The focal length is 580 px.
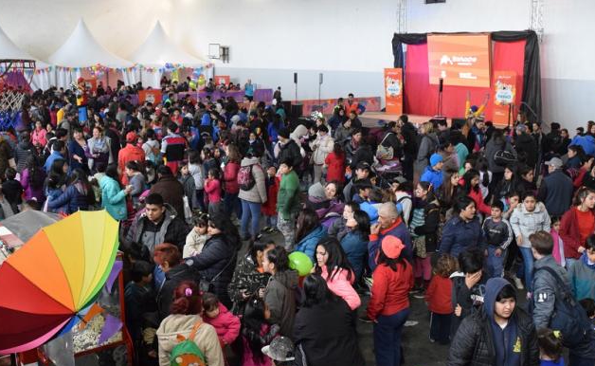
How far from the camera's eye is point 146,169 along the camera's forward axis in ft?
25.0

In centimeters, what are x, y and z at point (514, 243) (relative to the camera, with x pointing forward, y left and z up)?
(634, -241, -67)

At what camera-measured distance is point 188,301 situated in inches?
137

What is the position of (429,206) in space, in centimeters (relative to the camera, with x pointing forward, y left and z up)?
(595, -137, -24)

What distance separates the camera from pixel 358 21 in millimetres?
21231

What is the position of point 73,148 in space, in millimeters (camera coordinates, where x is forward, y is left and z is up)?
(9074, 3444, 532)

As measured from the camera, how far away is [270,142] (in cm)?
1163

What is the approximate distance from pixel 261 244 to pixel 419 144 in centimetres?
581

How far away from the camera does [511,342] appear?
10.1 ft

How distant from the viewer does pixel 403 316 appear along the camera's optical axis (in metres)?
4.23

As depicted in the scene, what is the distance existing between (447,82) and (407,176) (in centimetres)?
885

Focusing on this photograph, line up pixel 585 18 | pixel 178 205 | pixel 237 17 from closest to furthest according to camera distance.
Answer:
pixel 178 205 < pixel 585 18 < pixel 237 17

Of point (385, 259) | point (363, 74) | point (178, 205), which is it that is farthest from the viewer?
point (363, 74)

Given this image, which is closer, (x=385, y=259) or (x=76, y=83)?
(x=385, y=259)

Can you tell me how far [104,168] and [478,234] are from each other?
624 centimetres

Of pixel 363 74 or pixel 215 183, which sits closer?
pixel 215 183

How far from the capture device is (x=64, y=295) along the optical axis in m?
2.71

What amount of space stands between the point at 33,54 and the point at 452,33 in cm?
2172

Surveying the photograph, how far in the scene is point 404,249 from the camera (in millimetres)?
4408

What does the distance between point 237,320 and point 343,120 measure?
8795 millimetres

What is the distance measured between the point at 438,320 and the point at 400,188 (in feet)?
4.79

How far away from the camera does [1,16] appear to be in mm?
28183

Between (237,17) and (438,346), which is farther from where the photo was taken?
(237,17)
